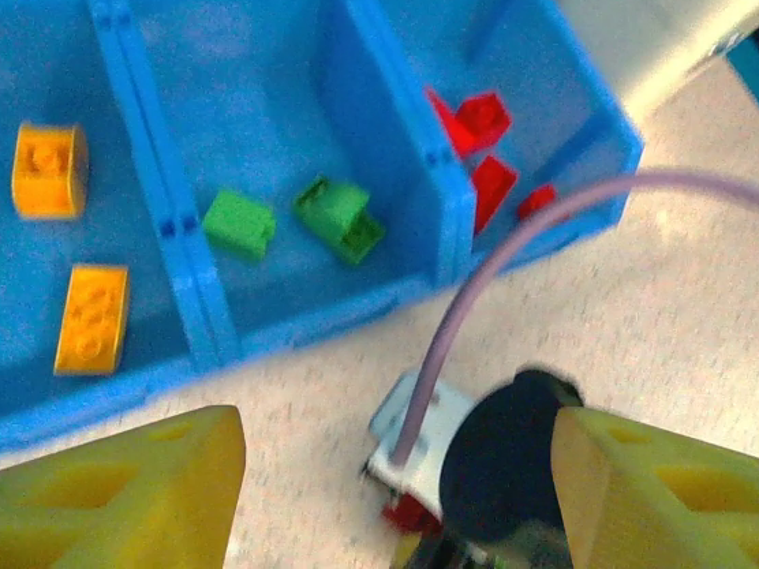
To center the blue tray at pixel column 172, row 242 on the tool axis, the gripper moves 11.1cm left and 4.6cm down.
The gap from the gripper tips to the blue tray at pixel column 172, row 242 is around 20.2cm.
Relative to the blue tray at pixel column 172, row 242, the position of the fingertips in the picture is lower.
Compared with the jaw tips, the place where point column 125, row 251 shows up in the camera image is higher.
